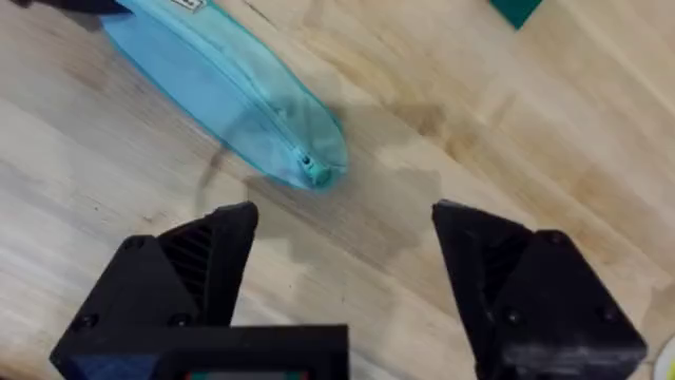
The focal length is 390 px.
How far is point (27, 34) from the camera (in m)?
0.312
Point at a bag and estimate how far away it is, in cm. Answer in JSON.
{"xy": [211, 86], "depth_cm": 27.3}
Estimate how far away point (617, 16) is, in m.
0.388
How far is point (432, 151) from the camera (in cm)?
38.4
